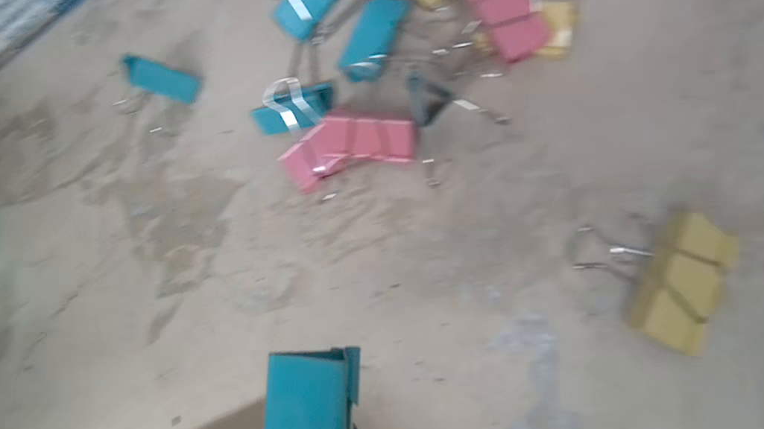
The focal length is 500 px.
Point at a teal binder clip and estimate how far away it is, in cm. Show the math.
Position in the image: (150, 74)
Edge pixels: (127, 68), (198, 92)
Span in pixels = √((198 − 127)² + (92 − 68)²) = 75 px
True span ≈ 5.2 cm
Distance = focal length × true span / span in pixels = 500 × 5.2 / 75 = 34.7 cm
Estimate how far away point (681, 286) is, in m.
0.207
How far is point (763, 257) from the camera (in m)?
0.210
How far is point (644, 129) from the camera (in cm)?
24.4
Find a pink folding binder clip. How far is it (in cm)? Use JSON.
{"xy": [518, 31], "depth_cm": 26.0}
